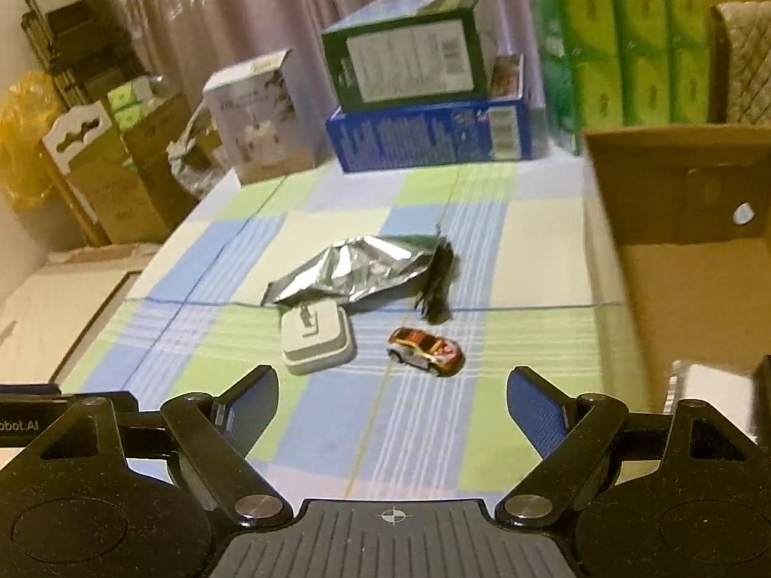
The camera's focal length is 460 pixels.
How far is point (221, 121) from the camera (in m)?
0.662
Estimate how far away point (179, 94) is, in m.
1.376
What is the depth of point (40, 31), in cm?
126.4
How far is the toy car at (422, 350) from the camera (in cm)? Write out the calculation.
True size ≈ 6.5 cm
Endpoints: (388, 339), (462, 363)
Apparent size = √((462 − 388)² + (363 − 339)²) = 78 px
Distance = focal length × true size ÷ apparent size = 460 × 6.5 ÷ 78 = 38.3 cm
